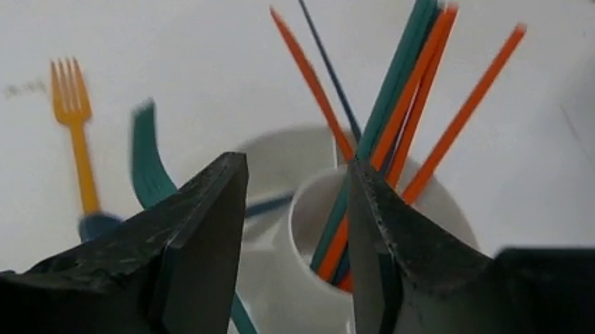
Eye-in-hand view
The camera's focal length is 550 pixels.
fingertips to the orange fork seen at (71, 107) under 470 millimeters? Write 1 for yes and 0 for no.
1
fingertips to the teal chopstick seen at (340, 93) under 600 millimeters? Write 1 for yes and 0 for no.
1
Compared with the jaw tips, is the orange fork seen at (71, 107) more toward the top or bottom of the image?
top
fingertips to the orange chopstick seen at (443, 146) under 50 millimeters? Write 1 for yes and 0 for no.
0
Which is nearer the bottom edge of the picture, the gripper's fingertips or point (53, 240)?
point (53, 240)
